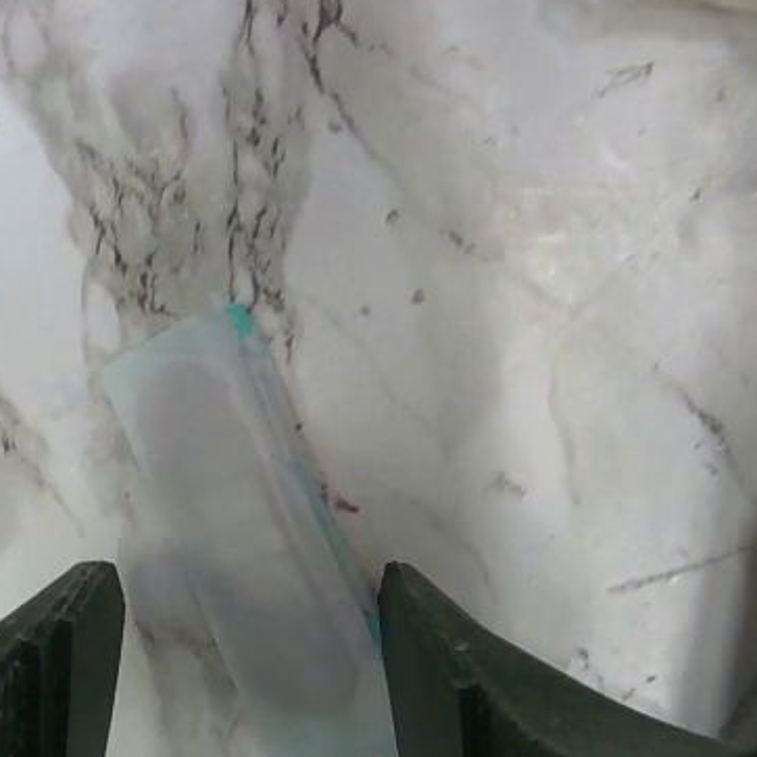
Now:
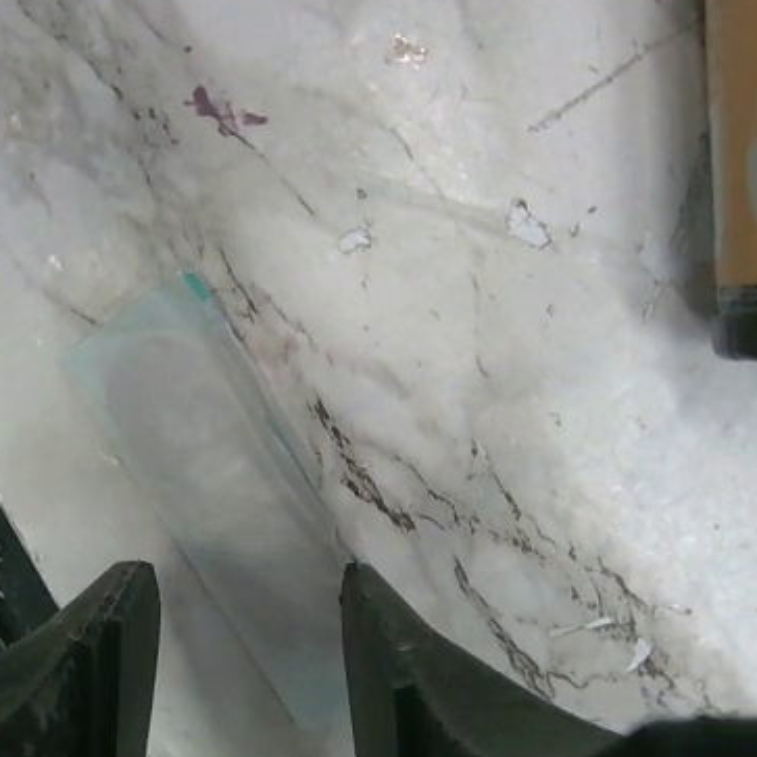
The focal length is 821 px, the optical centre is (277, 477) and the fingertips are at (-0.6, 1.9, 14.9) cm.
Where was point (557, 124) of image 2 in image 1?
[636, 592]
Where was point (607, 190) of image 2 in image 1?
[672, 665]
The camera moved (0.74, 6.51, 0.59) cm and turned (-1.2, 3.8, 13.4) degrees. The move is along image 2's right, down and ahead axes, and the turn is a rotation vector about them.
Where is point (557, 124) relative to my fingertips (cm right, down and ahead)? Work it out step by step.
Same point in image 1: (636, 592)
Lens distortion: small
Corrected for the turn = (636, 592) rotated by (1.2, -3.8, -13.4) degrees = (587, 494)
Parallax in y = 494 − 124 = 370 px
Pixels from centre = 494 − 477 = 17 px
Depth = (focal length × move down − pixels from centre × move ahead) ÷ parallax = (821 × 6.51 − 17 × 0.59) ÷ 370 = (5344.71 − 10.03) ÷ 370 = 5334.68 ÷ 370 = 14.4 cm
Right of the camera = (x − centre x) × depth ÷ focal length = (557 − 277) × 14.4 ÷ 821 = 4.9 cm
Down from the camera = (y − centre y) × depth ÷ focal length = (124 − 477) × 14.4 ÷ 821 = -6.2 cm
Offset = (right, down, depth) − fingertips = (4.9, -6.2, 14.4) − (-0.6, 1.9, 14.9) = (5.5, -8.1, -0.5) cm
Is that point where the fingertips would close? no
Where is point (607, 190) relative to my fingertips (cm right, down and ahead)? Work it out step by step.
Same point in image 1: (672, 665)
Lens distortion: small
Corrected for the turn = (672, 665) rotated by (1.2, -3.8, -13.4) degrees = (635, 555)
Parallax in y = 555 − 190 = 365 px
Pixels from centre = 555 − 477 = 78 px
Depth = (focal length × move down − pixels from centre × move ahead) ÷ parallax = (821 × 6.51 − 78 × 0.59) ÷ 365 = (5344.71 − 46.02) ÷ 365 = 5298.69 ÷ 365 = 14.5 cm
Right of the camera = (x − centre x) × depth ÷ focal length = (607 − 277) × 14.5 ÷ 821 = 5.8 cm
Down from the camera = (y − centre y) × depth ÷ focal length = (190 − 477) × 14.5 ÷ 821 = -5.1 cm
Offset = (right, down, depth) − fingertips = (5.8, -5.1, 14.5) − (-0.6, 1.9, 14.9) = (6.4, -7.0, -0.4) cm
Is that point where the fingertips would close? no
